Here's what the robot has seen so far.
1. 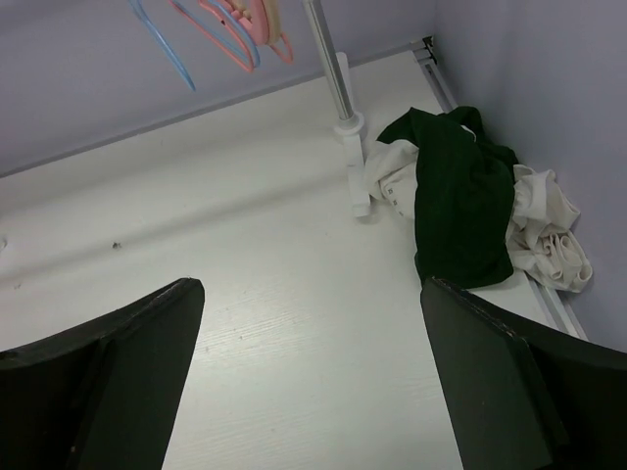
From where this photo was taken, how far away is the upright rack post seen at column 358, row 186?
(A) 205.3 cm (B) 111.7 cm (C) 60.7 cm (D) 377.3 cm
(C)
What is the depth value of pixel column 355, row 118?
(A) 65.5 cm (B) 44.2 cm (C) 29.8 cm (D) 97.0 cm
(A)
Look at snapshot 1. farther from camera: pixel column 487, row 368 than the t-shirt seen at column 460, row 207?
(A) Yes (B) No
(B)
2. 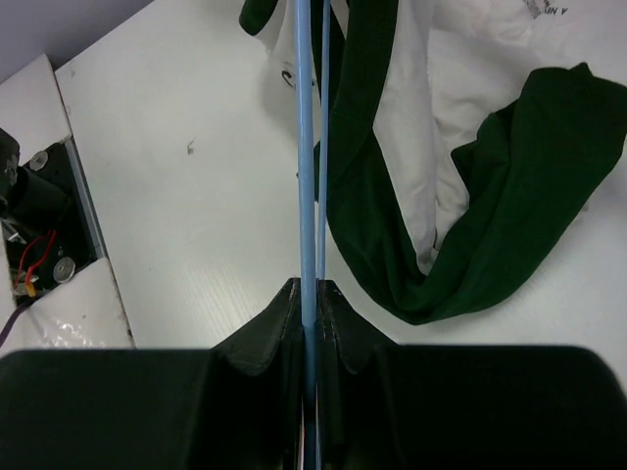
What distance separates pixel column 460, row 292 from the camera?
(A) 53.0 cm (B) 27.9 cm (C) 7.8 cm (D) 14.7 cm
(B)
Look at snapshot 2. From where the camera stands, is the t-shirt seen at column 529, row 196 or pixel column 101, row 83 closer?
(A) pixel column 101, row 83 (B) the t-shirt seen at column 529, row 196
(B)
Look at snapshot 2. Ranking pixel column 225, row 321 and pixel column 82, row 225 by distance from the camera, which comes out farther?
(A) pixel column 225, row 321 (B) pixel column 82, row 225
(B)
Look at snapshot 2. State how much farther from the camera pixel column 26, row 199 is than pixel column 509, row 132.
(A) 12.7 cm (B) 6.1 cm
(A)
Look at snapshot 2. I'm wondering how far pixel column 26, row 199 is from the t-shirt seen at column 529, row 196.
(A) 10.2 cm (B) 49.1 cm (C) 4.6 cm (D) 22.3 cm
(B)
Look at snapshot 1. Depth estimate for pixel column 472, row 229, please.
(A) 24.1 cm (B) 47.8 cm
(B)
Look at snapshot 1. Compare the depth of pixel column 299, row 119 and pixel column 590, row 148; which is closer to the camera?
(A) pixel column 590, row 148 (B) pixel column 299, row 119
(A)
